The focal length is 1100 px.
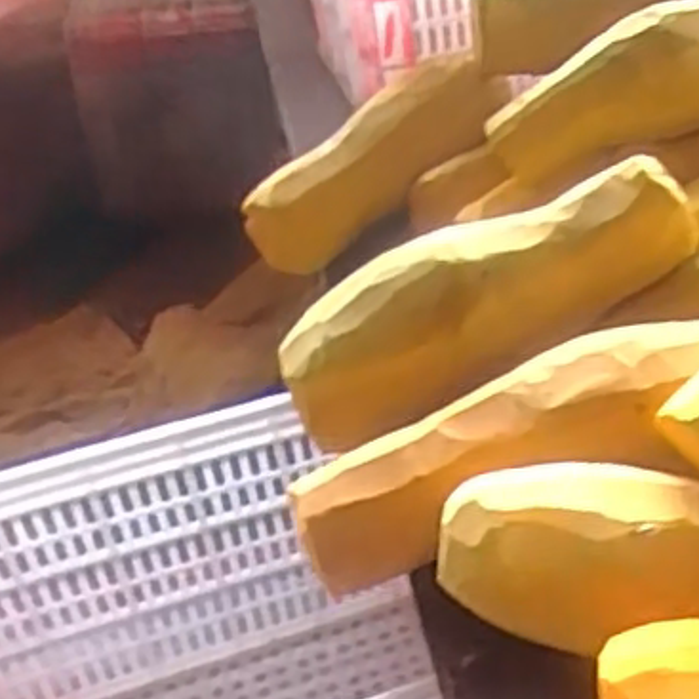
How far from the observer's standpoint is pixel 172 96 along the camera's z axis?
177.7 centimetres

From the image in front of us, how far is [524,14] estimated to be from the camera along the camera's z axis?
40.95 inches

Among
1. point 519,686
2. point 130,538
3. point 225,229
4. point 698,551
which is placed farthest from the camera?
point 225,229

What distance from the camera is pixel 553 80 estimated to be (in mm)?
901

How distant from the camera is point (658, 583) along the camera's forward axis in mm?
587

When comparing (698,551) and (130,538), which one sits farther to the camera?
(130,538)

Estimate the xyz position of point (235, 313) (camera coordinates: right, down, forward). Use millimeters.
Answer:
(-157, -53, 1584)

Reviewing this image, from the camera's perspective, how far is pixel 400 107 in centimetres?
106.0

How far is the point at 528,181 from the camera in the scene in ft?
3.133

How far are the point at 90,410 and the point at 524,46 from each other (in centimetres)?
77.4

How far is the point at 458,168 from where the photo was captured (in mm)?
1013

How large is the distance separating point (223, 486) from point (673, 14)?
0.575 metres

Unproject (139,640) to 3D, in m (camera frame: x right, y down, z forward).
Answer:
(-0.197, 0.279, 1.105)

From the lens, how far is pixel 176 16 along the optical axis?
174.4cm

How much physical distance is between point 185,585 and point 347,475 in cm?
43.6

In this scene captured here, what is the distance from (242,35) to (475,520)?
3.907ft

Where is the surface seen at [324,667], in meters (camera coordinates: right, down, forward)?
(-0.021, 0.316, 1.120)

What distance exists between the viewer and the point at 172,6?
1783mm

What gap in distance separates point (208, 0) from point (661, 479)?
1.384 meters

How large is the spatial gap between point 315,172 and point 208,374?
1.838ft

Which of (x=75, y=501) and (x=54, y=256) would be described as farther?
(x=54, y=256)

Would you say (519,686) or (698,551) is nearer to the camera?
(698,551)

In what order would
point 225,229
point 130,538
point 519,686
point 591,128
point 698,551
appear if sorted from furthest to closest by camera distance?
point 225,229, point 130,538, point 591,128, point 519,686, point 698,551
